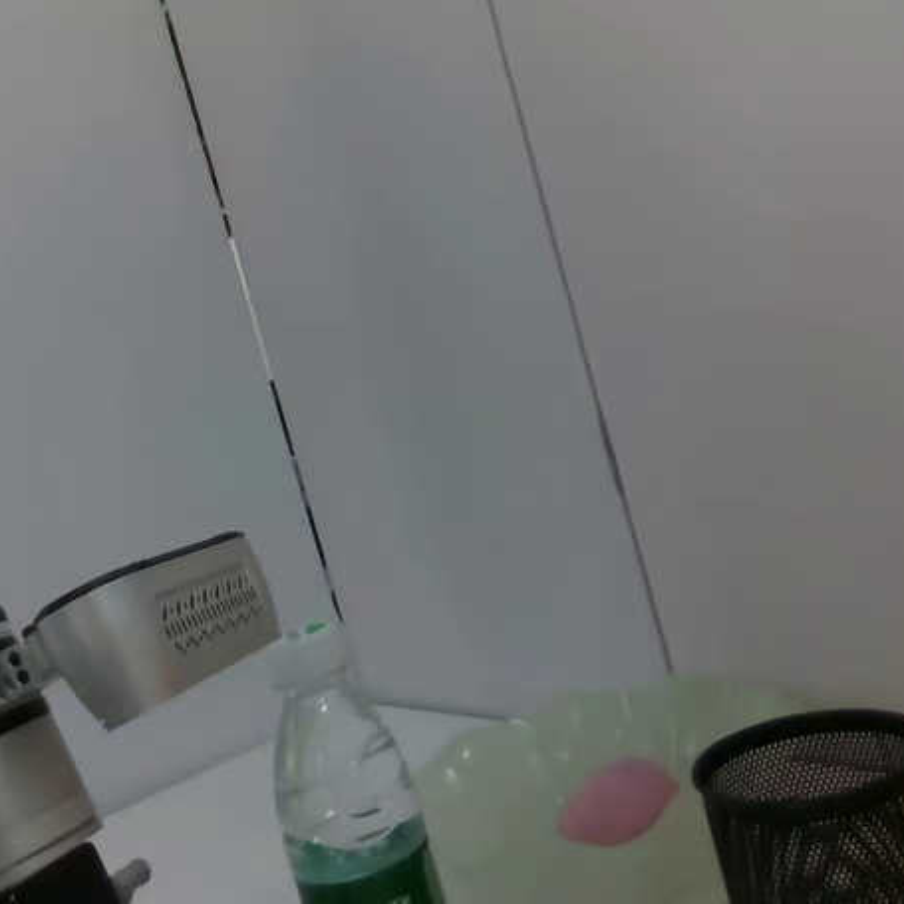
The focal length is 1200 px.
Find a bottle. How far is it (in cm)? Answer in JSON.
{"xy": [358, 849], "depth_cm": 49.3}
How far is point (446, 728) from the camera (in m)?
0.949
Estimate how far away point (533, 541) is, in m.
0.833
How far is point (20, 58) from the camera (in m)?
0.983
